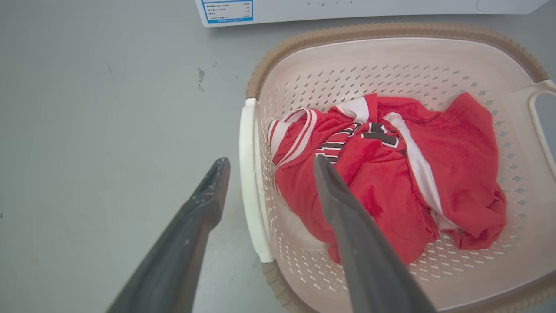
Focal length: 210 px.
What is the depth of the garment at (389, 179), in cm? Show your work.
Real size ≈ 25.9 cm
Endpoints: (283, 197), (498, 161)
Apparent size = √((498 - 283)² + (197 - 161)²) = 218 px
Depth = focal length × real size / apparent size = 210 × 25.9 / 218 = 24.9 cm
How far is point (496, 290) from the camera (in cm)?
16.5
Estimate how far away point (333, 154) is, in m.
0.263
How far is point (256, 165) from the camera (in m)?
0.152
